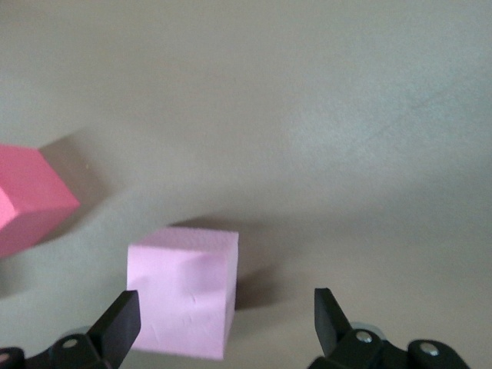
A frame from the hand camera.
Which gripper-frame move puts the fingers right at the pink block at column 181, row 268?

2.8 cm left, 0.9 cm up and 1.3 cm forward to reach the pink block at column 181, row 268.

